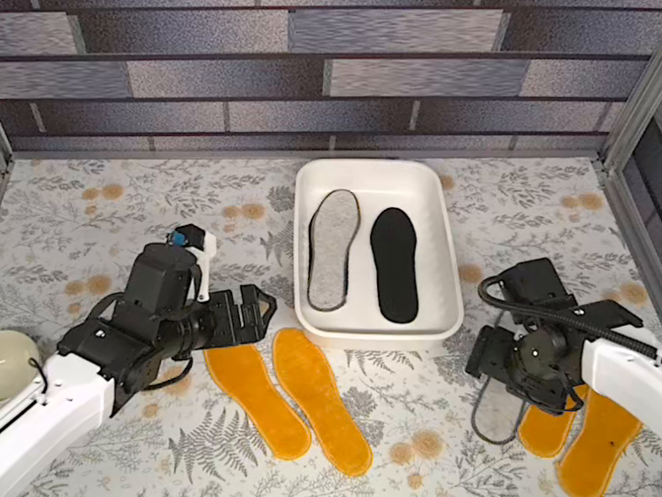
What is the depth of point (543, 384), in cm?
74.3
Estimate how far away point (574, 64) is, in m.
1.125
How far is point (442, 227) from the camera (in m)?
1.045
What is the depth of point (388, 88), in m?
1.164
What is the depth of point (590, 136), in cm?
125.4
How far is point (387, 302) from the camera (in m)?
1.012
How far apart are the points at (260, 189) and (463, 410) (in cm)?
51.4
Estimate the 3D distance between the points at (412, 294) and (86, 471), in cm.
54.8
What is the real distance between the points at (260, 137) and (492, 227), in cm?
46.4
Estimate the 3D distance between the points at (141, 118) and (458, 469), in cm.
80.7
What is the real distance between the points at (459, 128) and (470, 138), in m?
0.037
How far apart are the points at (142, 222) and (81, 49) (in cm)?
31.4
